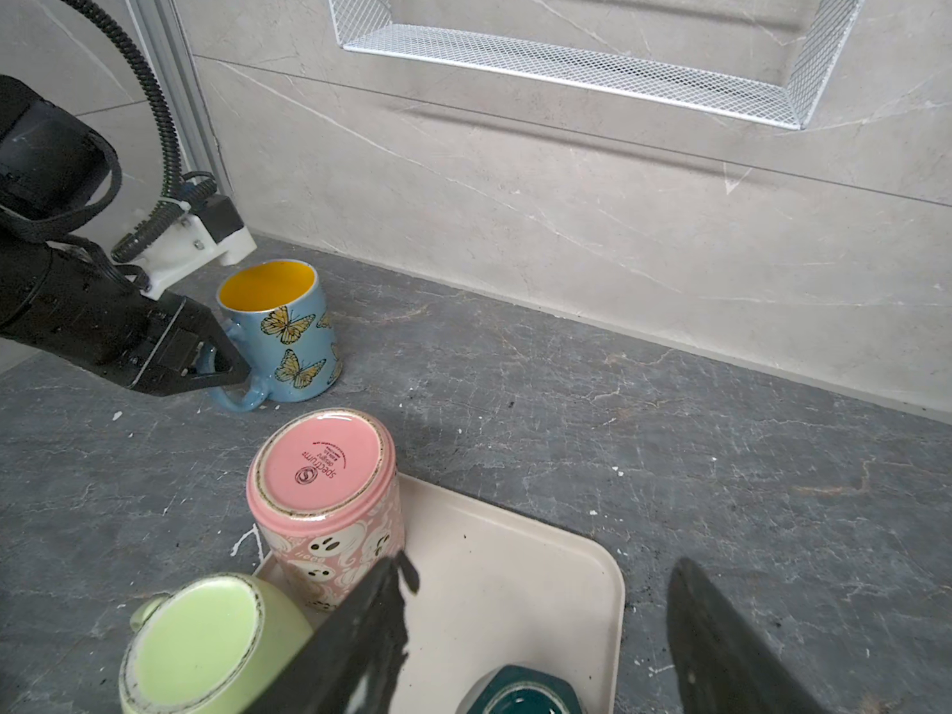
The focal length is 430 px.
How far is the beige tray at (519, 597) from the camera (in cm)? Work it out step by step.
Real size ~ 16.0 cm
Edges: (416, 595), (624, 603)
Size in the image = sqrt((624 - 416)**2 + (603 - 595)**2) = 208 px
Distance = focal length * real size / size in the image = 430 * 16.0 / 208 = 33.1 cm
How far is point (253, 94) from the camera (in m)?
0.602
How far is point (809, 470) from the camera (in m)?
0.457
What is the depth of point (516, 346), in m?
0.555
